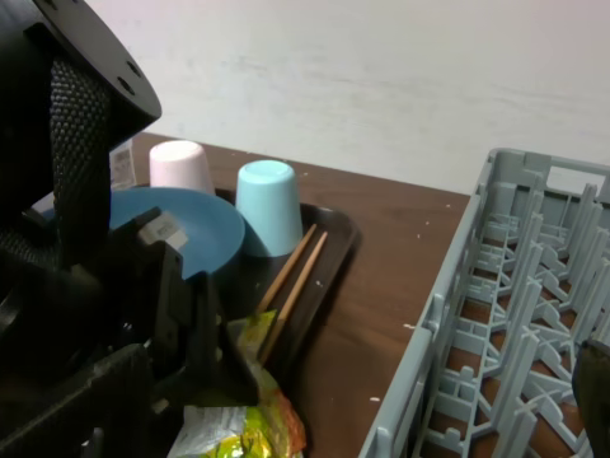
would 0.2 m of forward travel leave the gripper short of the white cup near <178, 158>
yep
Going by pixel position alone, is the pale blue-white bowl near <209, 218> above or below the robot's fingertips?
In the camera image, the pale blue-white bowl near <209, 218> is above the robot's fingertips.
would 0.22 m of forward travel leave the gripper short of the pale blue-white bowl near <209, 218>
yep
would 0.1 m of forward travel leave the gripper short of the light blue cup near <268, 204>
yep
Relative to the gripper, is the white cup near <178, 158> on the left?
yep
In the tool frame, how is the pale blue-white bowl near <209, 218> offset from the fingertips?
You'd move 0.164 m left, 0.098 m down and 0.320 m forward.
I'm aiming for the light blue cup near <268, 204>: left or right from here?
For the light blue cup near <268, 204>, it's left.
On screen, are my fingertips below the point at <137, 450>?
Nope.
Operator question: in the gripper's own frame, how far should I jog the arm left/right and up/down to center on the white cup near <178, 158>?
Aligning the claw with the white cup near <178, 158> in the gripper's frame takes 0.202 m left and 0.044 m down.
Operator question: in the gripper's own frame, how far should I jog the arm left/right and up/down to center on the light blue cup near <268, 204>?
To center the light blue cup near <268, 204> on the tool axis, the gripper moves 0.097 m left and 0.077 m down.
